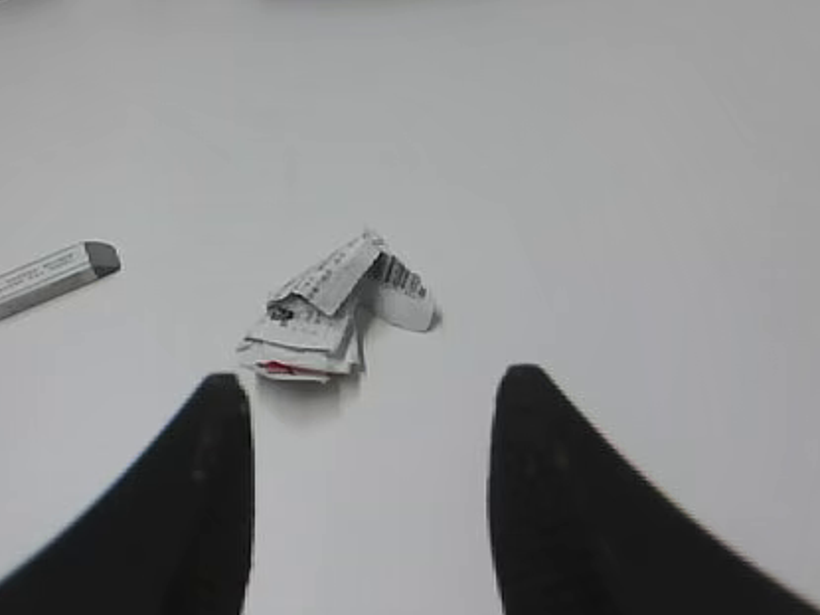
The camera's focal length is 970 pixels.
How far should the end effector advance along its axis to be level with the waste paper seen at [330, 311]? A rough figure will do. Spell it out. -> Two hundred thirteen millimetres
With respect to the gripper, is the waste paper seen at [330, 311] located on the left or on the right? -> Left
